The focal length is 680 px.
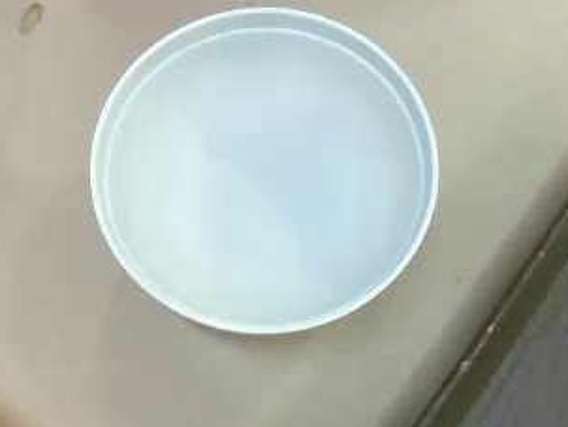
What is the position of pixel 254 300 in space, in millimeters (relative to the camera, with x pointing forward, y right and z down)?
(253, -11, 32)

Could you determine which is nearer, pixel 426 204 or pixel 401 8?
pixel 426 204

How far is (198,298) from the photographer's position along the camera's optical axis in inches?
9.83

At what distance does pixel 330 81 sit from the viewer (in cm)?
26.4

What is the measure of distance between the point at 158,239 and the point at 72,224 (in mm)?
40

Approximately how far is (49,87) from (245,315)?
0.13m

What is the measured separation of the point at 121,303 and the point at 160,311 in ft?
0.05

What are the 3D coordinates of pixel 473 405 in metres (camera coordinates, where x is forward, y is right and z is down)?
(0.242, 0.070, 0.071)

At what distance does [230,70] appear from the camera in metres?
0.26

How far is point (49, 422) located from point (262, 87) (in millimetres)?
154

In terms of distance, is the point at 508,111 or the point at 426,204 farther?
the point at 508,111

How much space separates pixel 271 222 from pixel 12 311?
0.355 ft

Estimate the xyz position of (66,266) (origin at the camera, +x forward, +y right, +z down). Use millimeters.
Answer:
(259, -85, 19)

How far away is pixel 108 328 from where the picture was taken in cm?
25.2

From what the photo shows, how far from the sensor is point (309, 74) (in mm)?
265

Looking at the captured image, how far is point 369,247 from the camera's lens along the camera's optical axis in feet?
0.82

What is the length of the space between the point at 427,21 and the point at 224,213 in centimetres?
12.5

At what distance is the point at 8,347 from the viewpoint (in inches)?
9.80

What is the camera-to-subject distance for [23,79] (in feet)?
0.92

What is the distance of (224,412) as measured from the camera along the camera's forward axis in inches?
9.60
